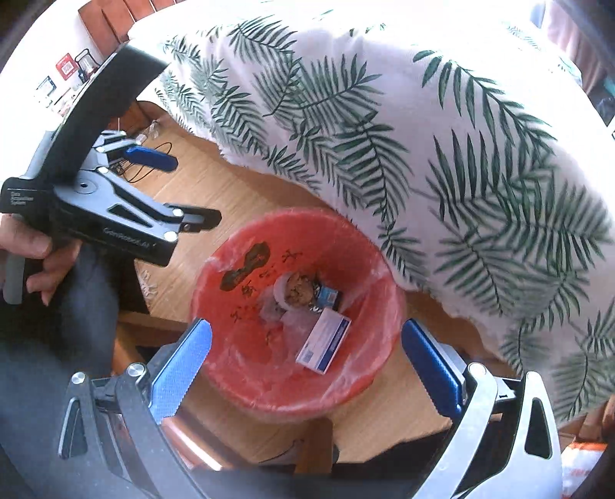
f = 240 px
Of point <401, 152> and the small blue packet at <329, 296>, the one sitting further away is the small blue packet at <329, 296>.
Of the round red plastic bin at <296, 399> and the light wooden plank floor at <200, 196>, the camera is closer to the round red plastic bin.
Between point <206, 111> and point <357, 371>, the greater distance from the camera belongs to point <206, 111>.
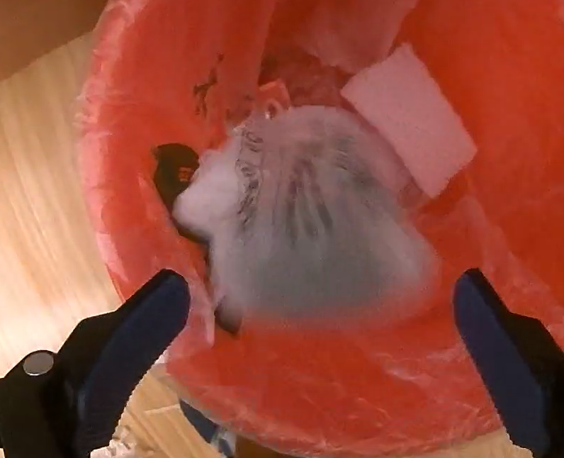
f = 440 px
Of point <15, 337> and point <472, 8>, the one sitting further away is point <15, 337>.
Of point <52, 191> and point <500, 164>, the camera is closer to point <500, 164>.
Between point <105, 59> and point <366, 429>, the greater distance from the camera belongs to point <366, 429>.
